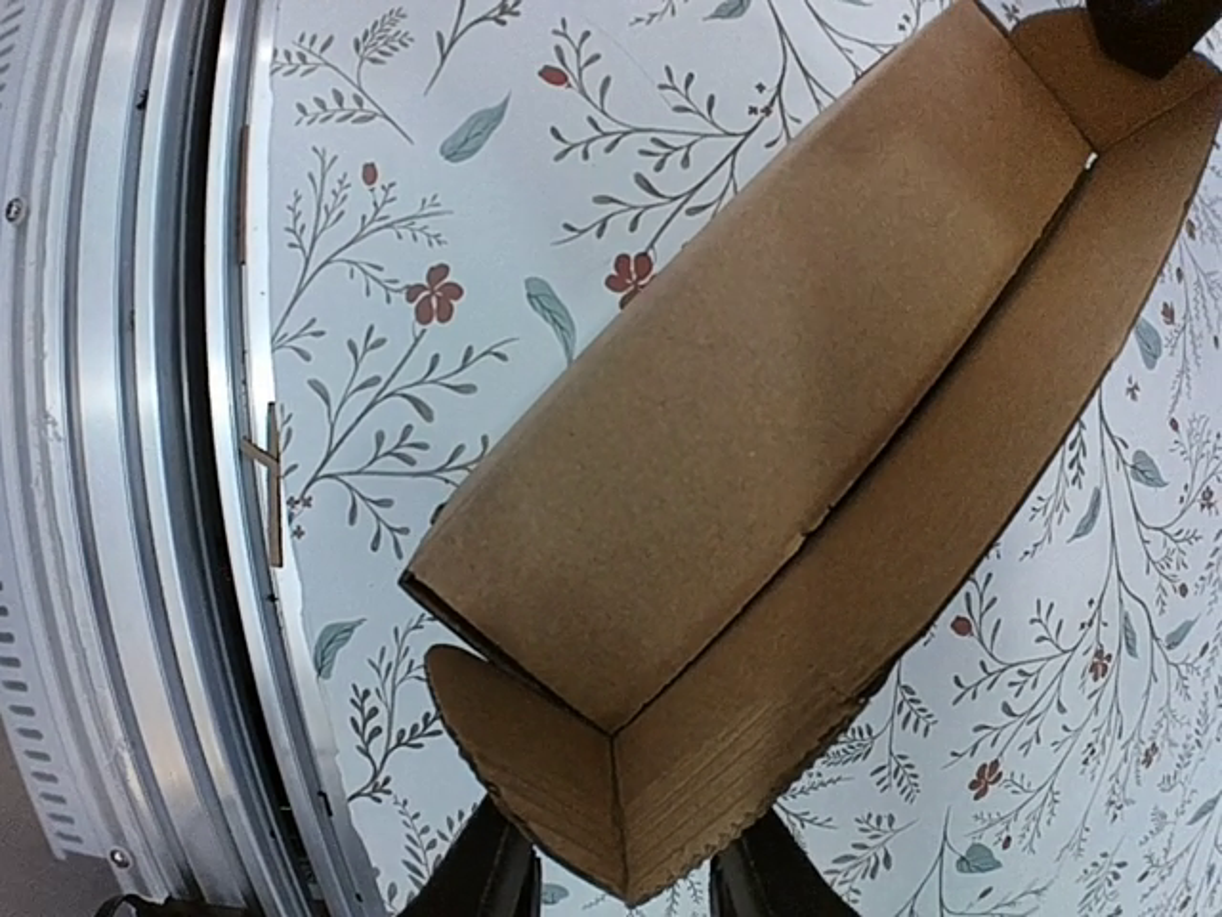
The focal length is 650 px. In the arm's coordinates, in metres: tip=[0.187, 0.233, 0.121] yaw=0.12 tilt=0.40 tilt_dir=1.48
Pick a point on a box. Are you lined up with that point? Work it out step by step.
Box: pixel (694, 558)
Spot straight below the gripper: (622, 791)
Offset right in the image ≈ 0.013 m
Offset up in the image ≈ 0.035 m
Image right, in the arm's axes = (cos(yaw), sin(yaw)) = (cos(0.12), sin(0.12)) = (0.993, 0.120)
Image up, in the arm's axes = (-sin(yaw), cos(yaw)) = (-0.120, 0.993)
Move = offset right × image right + offset up × image up = 0.013 × (0.993, 0.120) + 0.035 × (-0.120, 0.993) = (0.009, 0.036) m
Goal = tip + move = (0.187, 0.233) + (0.009, 0.036) = (0.196, 0.269) m
Distance to move = √(0.009² + 0.036²) = 0.037 m
Lined up (within 0.02 m)? 0.037 ≥ 0.02, so no
